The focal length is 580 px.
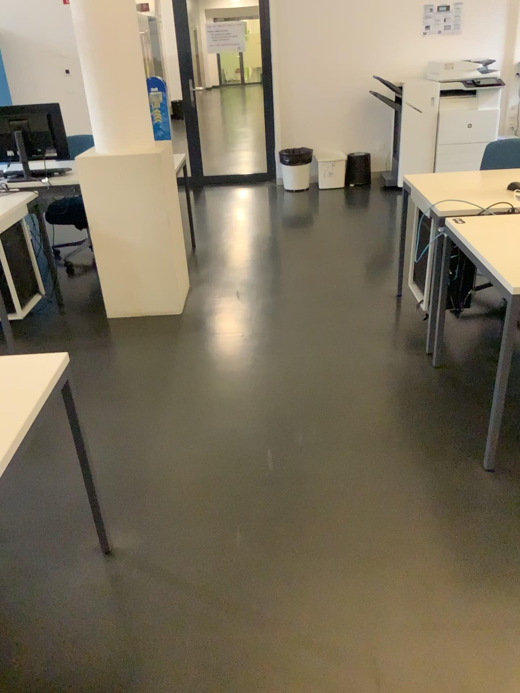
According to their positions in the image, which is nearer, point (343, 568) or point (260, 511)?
point (343, 568)

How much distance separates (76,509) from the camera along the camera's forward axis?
6.77 ft

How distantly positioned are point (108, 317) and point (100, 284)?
204mm

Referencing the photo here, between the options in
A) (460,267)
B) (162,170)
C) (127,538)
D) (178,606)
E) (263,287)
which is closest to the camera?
(178,606)

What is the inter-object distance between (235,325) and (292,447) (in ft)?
3.96

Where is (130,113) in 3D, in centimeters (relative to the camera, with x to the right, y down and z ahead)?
(-71, -124, 318)

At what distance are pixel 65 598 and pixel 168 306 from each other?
2081 millimetres

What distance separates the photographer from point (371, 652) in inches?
60.2

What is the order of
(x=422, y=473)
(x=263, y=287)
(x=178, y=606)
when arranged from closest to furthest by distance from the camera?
(x=178, y=606) → (x=422, y=473) → (x=263, y=287)

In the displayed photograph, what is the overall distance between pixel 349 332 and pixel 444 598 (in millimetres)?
1738

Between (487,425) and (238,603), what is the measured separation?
114cm

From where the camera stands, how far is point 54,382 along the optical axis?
1539mm

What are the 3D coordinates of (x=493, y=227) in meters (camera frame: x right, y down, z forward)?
(0.96, -0.46, 2.38)

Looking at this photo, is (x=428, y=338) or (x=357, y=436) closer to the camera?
(x=357, y=436)

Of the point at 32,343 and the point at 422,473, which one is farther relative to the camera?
the point at 32,343

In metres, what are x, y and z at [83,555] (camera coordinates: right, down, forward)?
(-0.57, 0.70, 1.88)

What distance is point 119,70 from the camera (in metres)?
3.07

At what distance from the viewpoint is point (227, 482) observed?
2.17m

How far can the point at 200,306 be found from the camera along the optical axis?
367cm

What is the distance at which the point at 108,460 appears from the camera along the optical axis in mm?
2307

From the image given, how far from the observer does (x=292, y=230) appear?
16.3 feet

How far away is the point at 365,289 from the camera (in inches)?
148

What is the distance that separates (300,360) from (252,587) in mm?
1410
